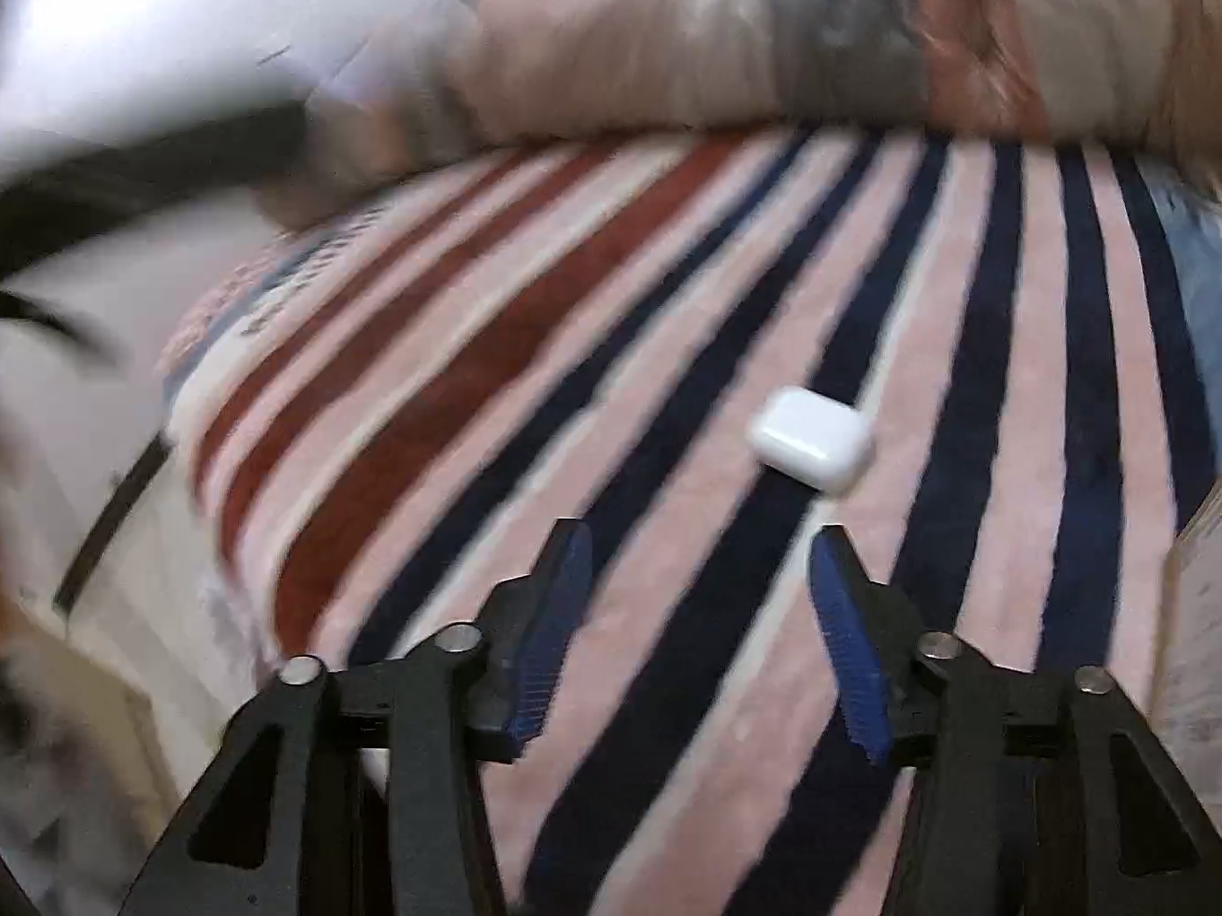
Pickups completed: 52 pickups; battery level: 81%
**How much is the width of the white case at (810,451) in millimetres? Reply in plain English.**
55 millimetres wide.

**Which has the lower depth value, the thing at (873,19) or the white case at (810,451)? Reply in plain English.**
Going with the white case.

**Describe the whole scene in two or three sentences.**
A dark gripper with blue-lined fingers reaches over a striped fabric surface in pink, navy, rust and cream. A small glossy white case with rounded corners lies on the fabric ahead of the fingers. Bunched fabric runs along the far edge, and the surroundings on the left are blurry.

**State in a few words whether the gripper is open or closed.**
The gripper is open.

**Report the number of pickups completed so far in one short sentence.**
52 pickups have been completed so far.

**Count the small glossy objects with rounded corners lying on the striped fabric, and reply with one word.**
One

